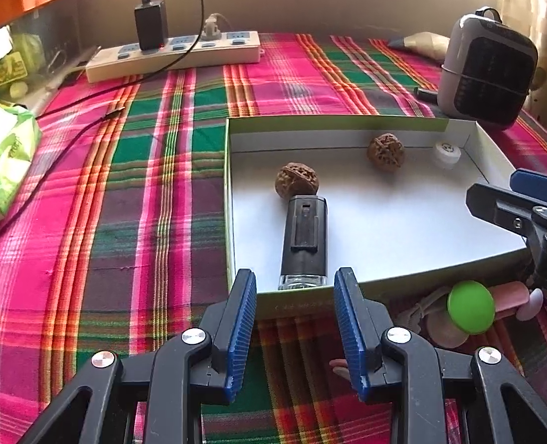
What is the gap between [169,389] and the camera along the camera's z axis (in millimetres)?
62

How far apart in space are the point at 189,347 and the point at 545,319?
24.4 cm

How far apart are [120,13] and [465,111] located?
604 millimetres

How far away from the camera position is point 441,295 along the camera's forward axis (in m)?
0.16

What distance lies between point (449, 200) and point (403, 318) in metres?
0.12

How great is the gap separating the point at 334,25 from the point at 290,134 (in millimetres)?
434

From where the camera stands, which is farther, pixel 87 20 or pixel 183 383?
pixel 87 20

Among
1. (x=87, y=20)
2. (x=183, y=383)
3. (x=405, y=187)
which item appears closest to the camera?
(x=183, y=383)

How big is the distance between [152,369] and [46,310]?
152 millimetres

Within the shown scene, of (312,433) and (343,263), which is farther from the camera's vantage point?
(343,263)

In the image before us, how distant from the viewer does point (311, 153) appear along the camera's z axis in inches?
10.00

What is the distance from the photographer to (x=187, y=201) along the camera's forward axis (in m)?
0.22

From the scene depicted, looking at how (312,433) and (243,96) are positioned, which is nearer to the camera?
(312,433)

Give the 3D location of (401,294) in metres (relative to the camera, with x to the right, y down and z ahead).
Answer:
(0.073, 0.043, 0.163)

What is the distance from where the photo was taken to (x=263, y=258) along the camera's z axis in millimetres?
191

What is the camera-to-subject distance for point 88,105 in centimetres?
31.1

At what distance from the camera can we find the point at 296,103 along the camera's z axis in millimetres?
308

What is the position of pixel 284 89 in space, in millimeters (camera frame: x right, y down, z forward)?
(12, -147, 322)

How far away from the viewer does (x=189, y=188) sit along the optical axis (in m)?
0.23

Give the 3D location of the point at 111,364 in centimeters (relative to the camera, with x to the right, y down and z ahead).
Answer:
(-4.4, 3.8, 6.8)

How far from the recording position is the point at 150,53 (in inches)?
13.79

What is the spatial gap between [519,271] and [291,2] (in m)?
0.57

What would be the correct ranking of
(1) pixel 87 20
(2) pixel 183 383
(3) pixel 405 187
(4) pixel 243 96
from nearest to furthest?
1. (2) pixel 183 383
2. (3) pixel 405 187
3. (4) pixel 243 96
4. (1) pixel 87 20
